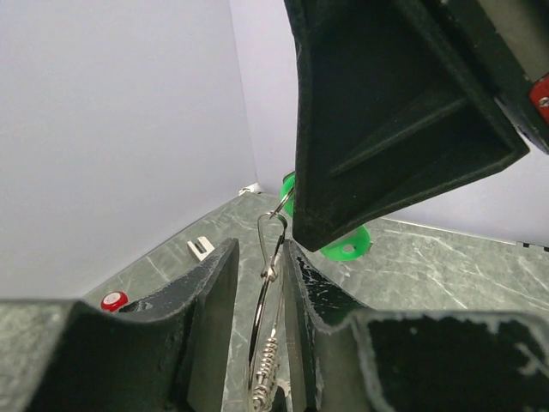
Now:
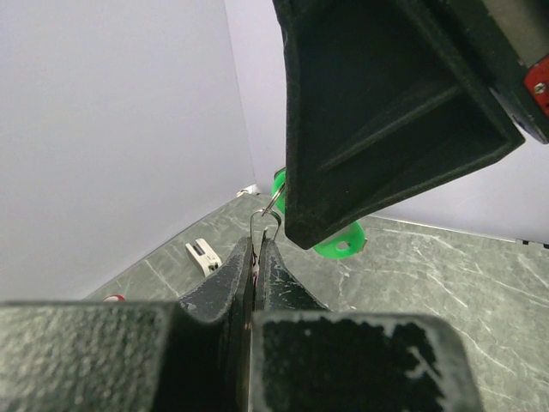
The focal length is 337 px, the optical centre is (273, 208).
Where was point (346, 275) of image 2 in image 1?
[347, 275]
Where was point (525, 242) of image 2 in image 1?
[525, 245]
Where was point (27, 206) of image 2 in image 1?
[30, 202]
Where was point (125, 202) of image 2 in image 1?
[128, 199]
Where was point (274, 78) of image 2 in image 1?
[277, 77]
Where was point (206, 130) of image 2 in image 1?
[209, 129]
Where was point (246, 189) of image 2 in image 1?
[248, 187]
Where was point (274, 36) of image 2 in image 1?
[278, 35]
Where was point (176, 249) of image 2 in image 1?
[177, 246]
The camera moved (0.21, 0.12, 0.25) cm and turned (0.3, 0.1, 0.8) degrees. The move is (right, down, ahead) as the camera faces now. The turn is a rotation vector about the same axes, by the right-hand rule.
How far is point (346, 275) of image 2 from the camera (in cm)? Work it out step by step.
In image 1: (347, 275)
Lens distortion: small
With the camera's turn undone = (347, 275) rotated by (-0.3, -0.1, -0.8) degrees = (347, 276)
Shift in x = 347 - 346 = 1 px, too small to triangulate
Depth by eye ~ 56.3 cm
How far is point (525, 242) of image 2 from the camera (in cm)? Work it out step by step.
In image 1: (525, 245)
Lens distortion: small
With the camera's turn undone = (525, 245) rotated by (-0.3, -0.1, -0.8) degrees = (525, 243)
Shift in y = 243 - 242 = 1 px, too small to triangulate
Depth by eye ~ 59.0 cm
